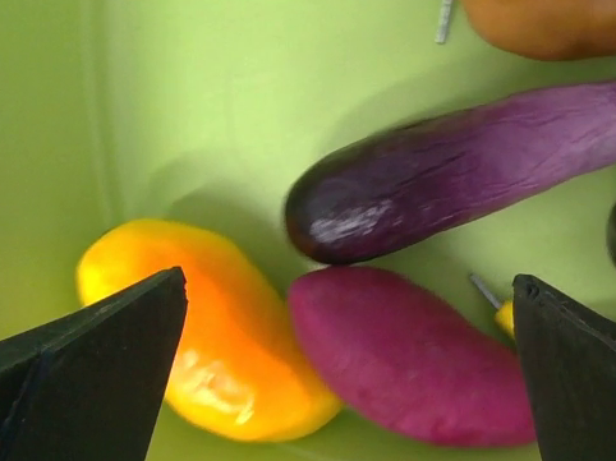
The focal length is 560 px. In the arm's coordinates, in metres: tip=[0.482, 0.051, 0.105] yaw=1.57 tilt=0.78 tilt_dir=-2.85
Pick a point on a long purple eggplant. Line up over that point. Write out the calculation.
Long purple eggplant: pixel (426, 176)
Where the gripper would land: (391, 247)
Error right in the image ~ 0.013 m
Error up in the image ~ 0.026 m
Image right, in the arm's axes = (cos(yaw), sin(yaw)) = (cos(1.57), sin(1.57)) = (0.001, 1.000)
Image up, in the arm's axes = (-sin(yaw), cos(yaw)) = (-1.000, 0.001)
Move = error right * image right + error up * image up = 0.013 * (0.001, 1.000) + 0.026 * (-1.000, 0.001) = (-0.026, 0.013) m
New position = tip + move = (0.482, 0.051) + (-0.026, 0.013) = (0.456, 0.064) m
Length of the move = sqrt((-0.026)**2 + 0.013**2) = 0.029 m
Lined up to begin with (within 0.02 m)? 0.029 >= 0.02, so no
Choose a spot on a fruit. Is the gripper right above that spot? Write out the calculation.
Fruit: pixel (246, 391)
Where the gripper would land: (391, 247)
Error right in the image ~ -0.053 m
Error up in the image ~ -0.055 m
Image right, in the arm's axes = (cos(yaw), sin(yaw)) = (cos(1.57), sin(1.57)) = (0.001, 1.000)
Image up, in the arm's axes = (-sin(yaw), cos(yaw)) = (-1.000, 0.001)
Move = error right * image right + error up * image up = -0.053 * (0.001, 1.000) + (-0.055) * (-1.000, 0.001) = (0.055, -0.053) m
New position = tip + move = (0.482, 0.051) + (0.055, -0.053) = (0.537, -0.002) m
Length of the move = sqrt(0.055**2 + (-0.053)**2) = 0.076 m
Lined up (within 0.02 m)? 0.076 >= 0.02, so no
